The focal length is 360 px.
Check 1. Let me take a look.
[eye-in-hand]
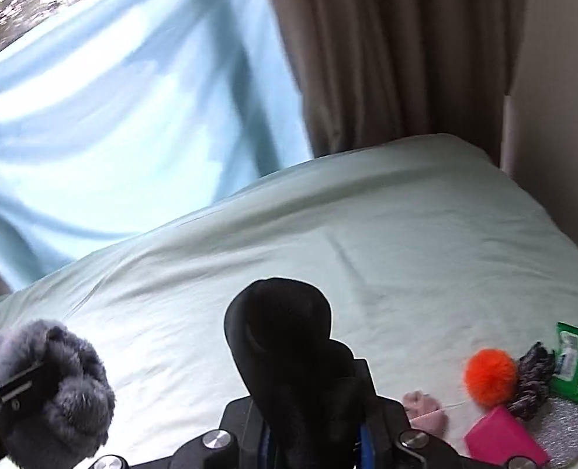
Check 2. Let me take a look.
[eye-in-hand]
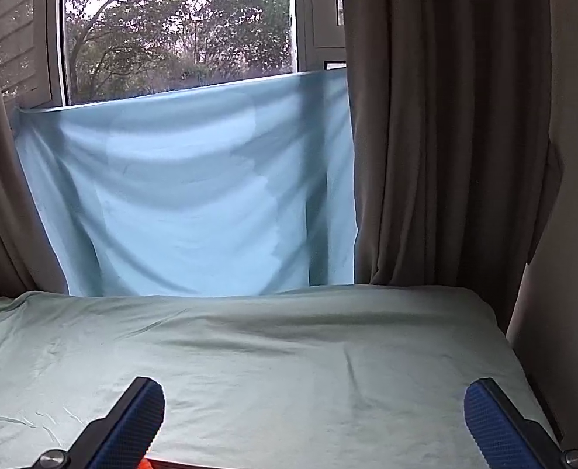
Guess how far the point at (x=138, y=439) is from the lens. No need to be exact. ~9 centimetres
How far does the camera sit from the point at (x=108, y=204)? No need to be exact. ~116 centimetres
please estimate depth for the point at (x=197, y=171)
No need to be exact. ~110 centimetres
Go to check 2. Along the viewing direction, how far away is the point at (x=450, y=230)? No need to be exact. ~95 centimetres
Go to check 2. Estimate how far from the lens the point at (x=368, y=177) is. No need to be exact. ~87 centimetres
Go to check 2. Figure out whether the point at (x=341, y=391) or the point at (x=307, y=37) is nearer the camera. the point at (x=341, y=391)
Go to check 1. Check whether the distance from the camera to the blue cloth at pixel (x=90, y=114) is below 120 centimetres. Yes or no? yes
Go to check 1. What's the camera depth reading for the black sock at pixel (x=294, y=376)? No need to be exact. ~8 centimetres
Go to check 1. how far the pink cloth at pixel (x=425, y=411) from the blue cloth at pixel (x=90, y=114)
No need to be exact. ~99 centimetres
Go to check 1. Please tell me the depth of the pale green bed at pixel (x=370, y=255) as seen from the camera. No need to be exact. ~61 centimetres
